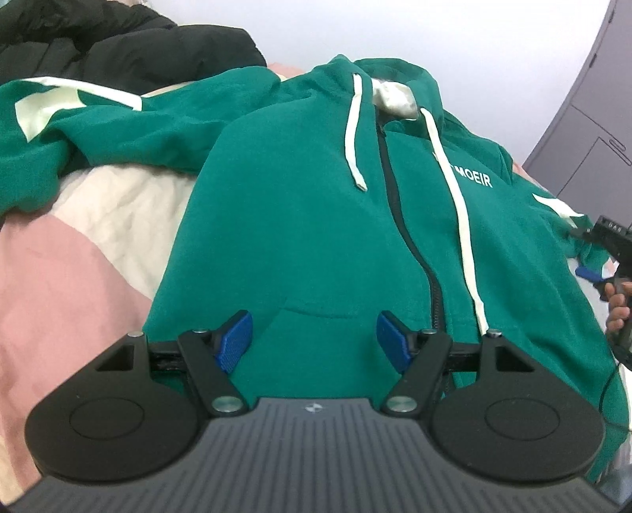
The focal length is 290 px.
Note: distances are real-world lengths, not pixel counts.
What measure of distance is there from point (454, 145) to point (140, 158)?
0.462m

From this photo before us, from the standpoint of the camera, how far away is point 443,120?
45.5 centimetres

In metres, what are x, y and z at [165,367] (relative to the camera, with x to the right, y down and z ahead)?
(-0.056, 0.041, 0.091)

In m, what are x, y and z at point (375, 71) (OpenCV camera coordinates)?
(0.124, -0.411, 0.557)

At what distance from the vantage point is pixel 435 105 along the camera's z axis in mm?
448

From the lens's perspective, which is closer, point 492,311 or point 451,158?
point 492,311

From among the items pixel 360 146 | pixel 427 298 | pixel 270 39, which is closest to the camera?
pixel 427 298

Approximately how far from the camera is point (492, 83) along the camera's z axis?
3.810ft

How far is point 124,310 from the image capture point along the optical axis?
16.4 centimetres

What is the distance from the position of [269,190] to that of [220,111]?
0.517 feet

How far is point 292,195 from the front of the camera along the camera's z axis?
0.802 ft

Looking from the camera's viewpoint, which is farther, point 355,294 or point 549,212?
point 549,212

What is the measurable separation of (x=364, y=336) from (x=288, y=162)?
169mm

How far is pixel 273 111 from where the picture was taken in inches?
11.89

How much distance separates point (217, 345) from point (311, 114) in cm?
32.3

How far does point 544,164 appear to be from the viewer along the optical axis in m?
1.226

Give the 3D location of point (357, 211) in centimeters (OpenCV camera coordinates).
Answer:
(3.5, -4.0, 26.7)

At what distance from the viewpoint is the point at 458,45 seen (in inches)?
41.74

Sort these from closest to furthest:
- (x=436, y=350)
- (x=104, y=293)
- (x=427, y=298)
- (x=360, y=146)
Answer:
(x=436, y=350) < (x=104, y=293) < (x=427, y=298) < (x=360, y=146)

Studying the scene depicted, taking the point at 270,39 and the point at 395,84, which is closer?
the point at 395,84

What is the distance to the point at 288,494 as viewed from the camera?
3.7 cm

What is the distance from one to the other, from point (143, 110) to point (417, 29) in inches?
53.49

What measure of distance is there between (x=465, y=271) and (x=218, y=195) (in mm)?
232
